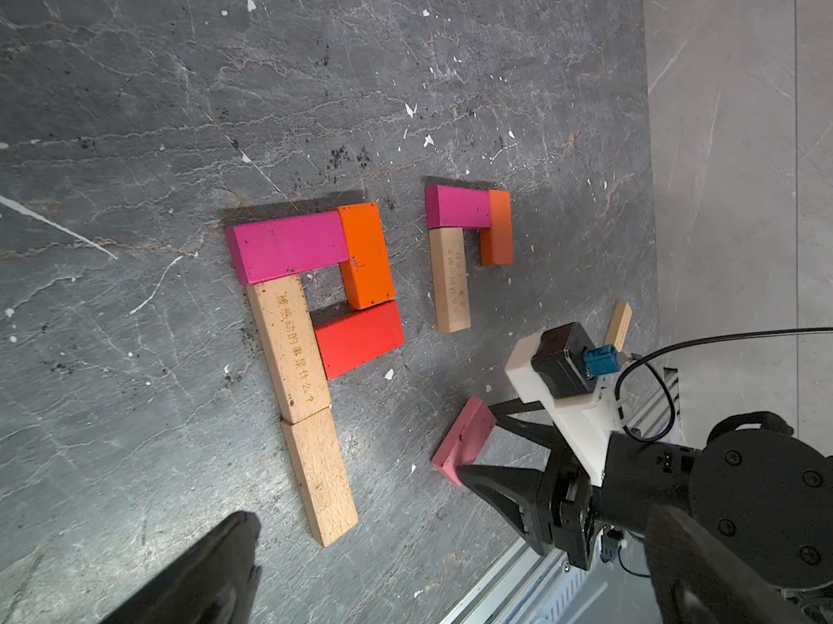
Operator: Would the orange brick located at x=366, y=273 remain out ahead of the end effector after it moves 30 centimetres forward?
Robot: nope
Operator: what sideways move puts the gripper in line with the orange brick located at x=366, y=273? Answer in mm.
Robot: left: 54 millimetres
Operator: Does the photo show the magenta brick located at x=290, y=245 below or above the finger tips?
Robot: above
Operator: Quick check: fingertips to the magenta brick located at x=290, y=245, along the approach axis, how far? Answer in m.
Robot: ~0.144 metres
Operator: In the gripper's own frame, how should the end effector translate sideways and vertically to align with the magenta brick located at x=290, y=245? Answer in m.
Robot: left: 0.087 metres and up: 0.020 metres
